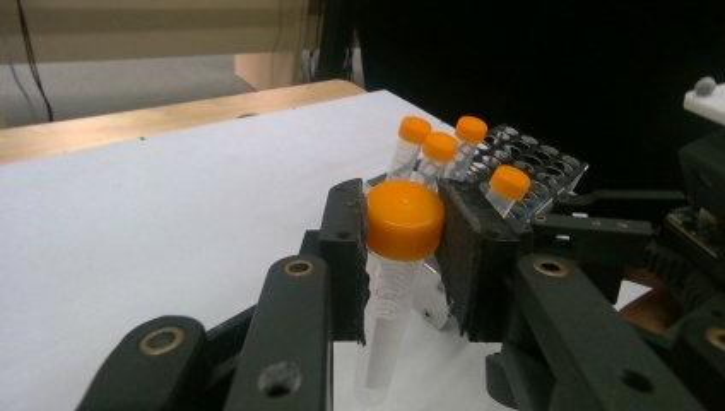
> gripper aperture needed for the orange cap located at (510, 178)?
Side to side, the width of the orange cap located at (510, 178) is about 2.0 cm.
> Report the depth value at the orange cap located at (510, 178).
The distance from the camera to the orange cap located at (510, 178) is 21.3 cm.
